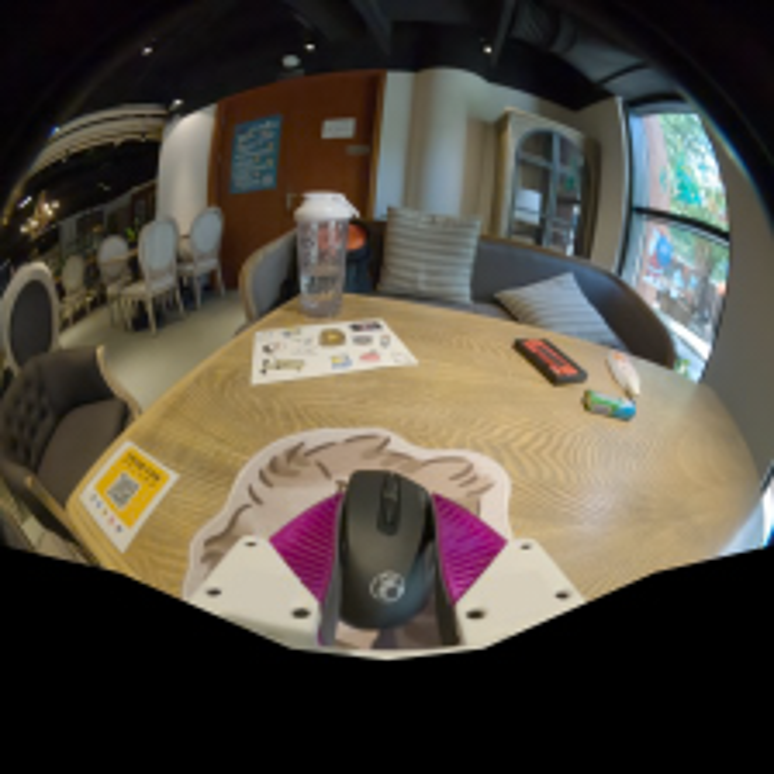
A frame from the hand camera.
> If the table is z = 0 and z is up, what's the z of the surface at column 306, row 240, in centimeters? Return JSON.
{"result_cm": 14.1}
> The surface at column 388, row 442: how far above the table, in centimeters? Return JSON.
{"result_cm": 0.0}
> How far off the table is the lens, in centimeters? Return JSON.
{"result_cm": 20.4}
